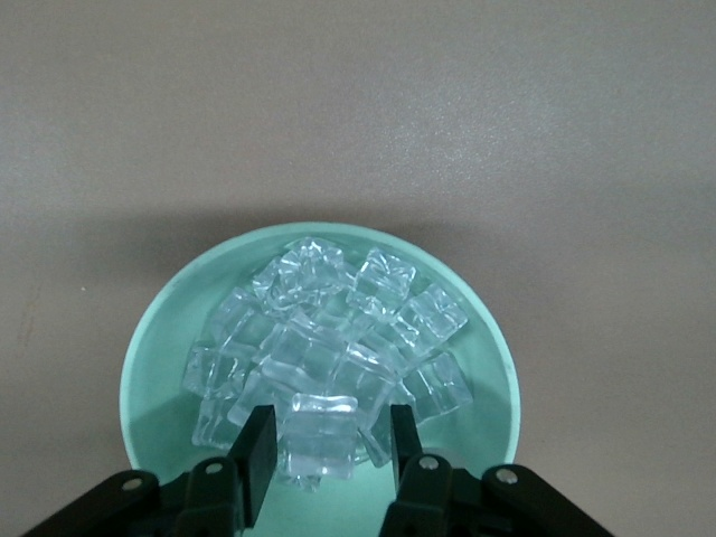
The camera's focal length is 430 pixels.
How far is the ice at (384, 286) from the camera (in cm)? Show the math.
Physical span ≈ 2.1 cm
Edge pixels: (358, 273), (406, 297)
Apparent span = √((406 − 358)² + (297 − 273)²) = 54 px
Depth = focal length × physical span / apparent span = 430 × 2.1 / 54 = 16.7 cm
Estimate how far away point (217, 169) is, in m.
0.187
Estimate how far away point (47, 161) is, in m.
0.188
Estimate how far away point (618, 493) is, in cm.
21.1
